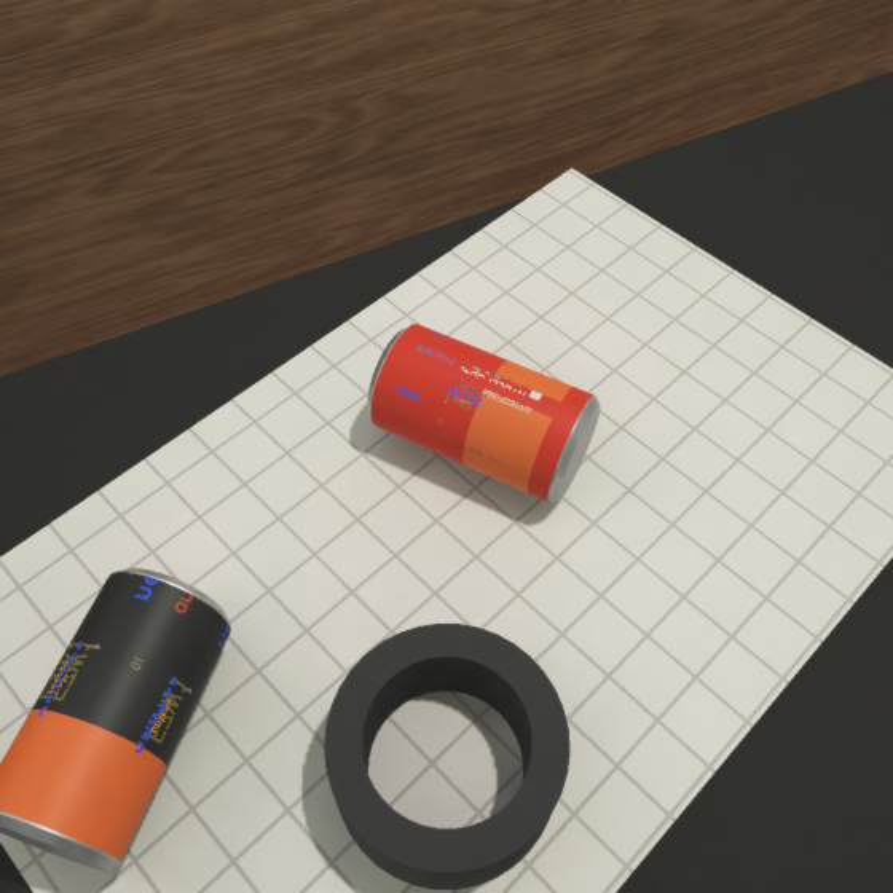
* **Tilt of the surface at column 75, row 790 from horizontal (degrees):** 25°
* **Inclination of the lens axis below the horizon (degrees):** 56°
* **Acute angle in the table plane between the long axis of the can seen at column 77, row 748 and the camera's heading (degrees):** 16°
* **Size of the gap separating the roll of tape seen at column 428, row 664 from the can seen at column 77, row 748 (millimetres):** 66 millimeters
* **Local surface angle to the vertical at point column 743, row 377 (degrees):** 90°
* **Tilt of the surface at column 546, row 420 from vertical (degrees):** 71°
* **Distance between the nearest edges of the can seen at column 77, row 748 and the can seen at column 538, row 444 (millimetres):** 141 millimeters
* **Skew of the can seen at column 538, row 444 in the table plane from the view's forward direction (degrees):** 64°
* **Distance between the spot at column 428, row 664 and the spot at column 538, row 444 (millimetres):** 131 millimeters
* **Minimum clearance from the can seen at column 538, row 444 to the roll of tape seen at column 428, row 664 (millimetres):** 94 millimeters
